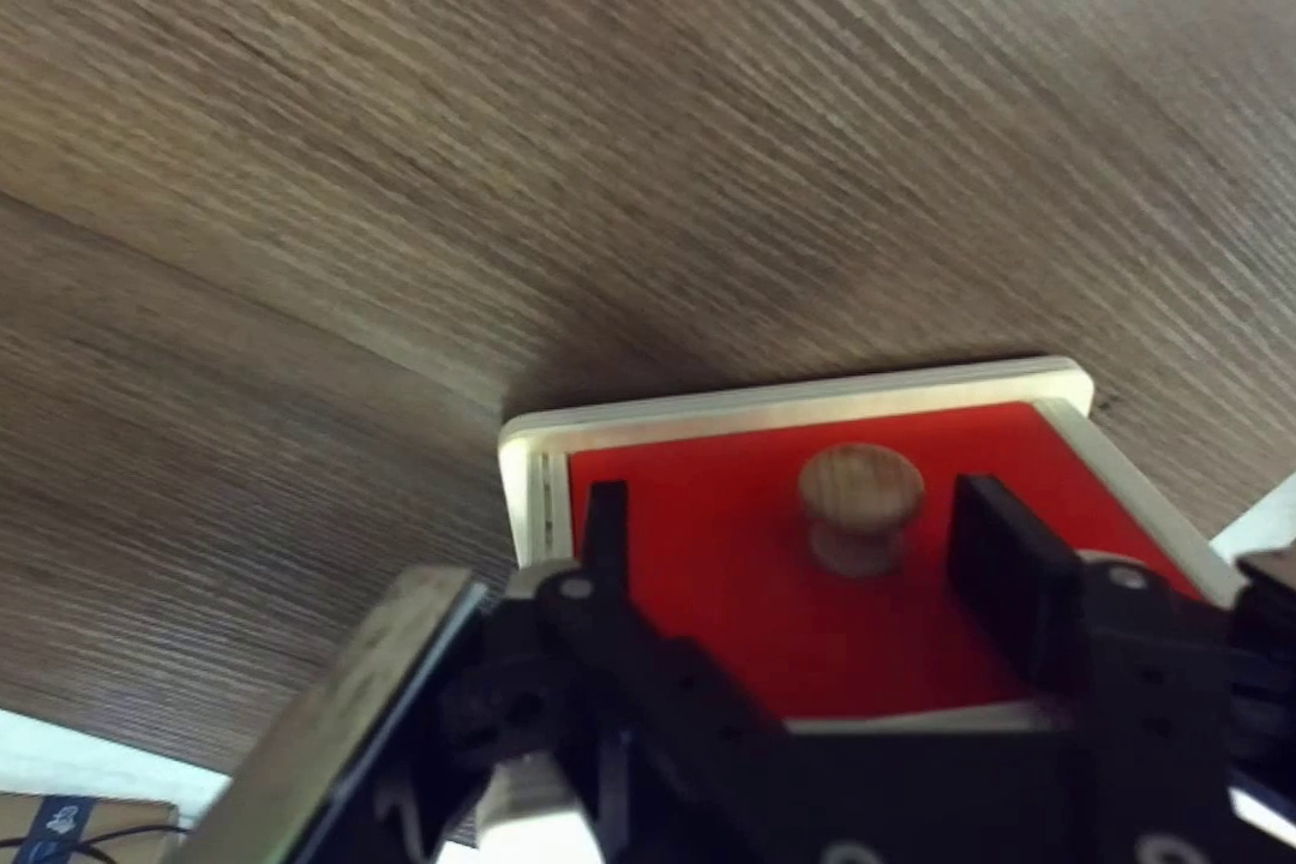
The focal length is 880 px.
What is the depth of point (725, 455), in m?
0.207
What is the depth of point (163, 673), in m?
0.262
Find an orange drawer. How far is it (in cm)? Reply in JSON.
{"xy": [750, 587], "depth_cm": 17.0}
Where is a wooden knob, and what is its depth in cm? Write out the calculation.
Position in the image: (861, 487)
Endpoints: (861, 444), (861, 577)
Apparent size = 577 - 444 = 133 px
Physical size ≈ 2.7 cm
Distance = focal length × physical size / apparent size = 880 × 2.7 / 133 = 17.9 cm
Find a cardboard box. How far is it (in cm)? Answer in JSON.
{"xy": [0, 819], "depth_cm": 105.5}
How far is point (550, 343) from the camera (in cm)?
21.5
